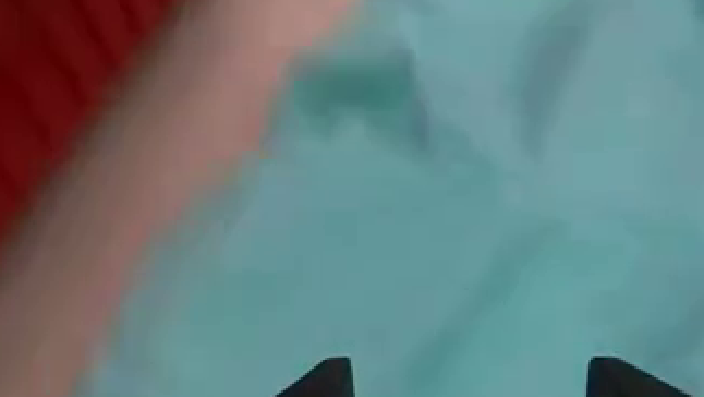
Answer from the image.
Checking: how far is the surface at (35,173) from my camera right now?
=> Its depth is about 14.8in.
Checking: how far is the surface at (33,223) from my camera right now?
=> Its depth is about 15.1in.
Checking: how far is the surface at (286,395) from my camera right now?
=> Its depth is about 3.5in.
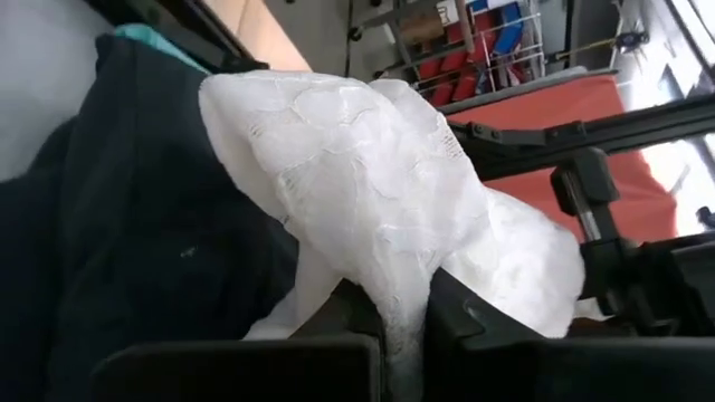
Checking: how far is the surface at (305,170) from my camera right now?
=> Its depth is about 3.4in.
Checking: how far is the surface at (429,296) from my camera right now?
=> Its depth is about 3.0in.
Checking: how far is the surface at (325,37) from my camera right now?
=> Its depth is about 112.9in.
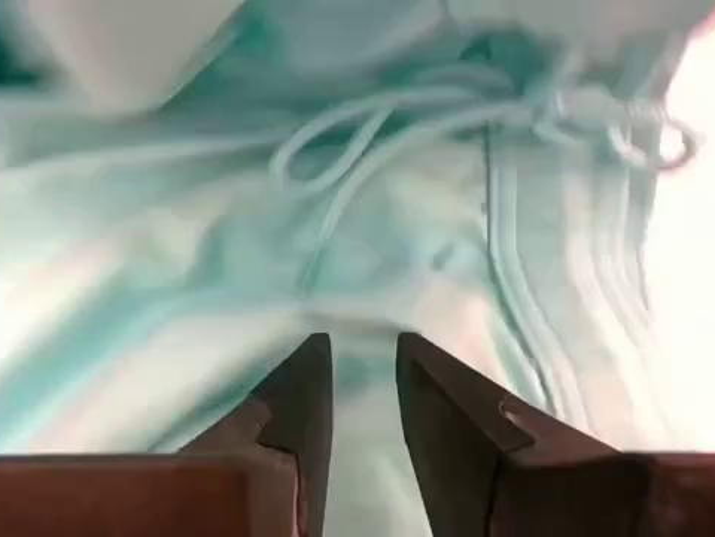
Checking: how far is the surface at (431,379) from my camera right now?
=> Its depth is about 3.3in.
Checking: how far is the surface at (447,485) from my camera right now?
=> Its depth is about 3.0in.
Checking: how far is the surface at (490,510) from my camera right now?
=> Its depth is about 2.4in.
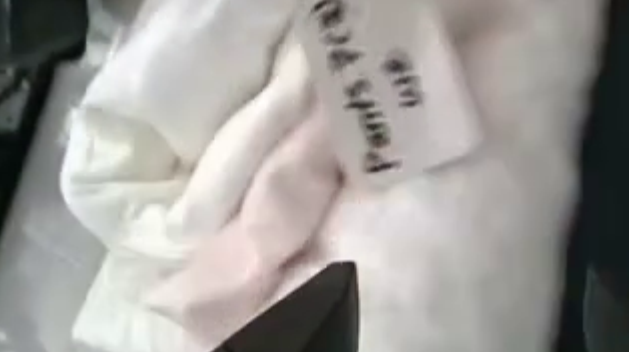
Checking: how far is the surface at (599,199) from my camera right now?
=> Its depth is about 7.8in.
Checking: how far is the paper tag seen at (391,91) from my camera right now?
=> Its depth is about 7.0in.
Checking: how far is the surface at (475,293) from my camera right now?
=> Its depth is about 6.8in.
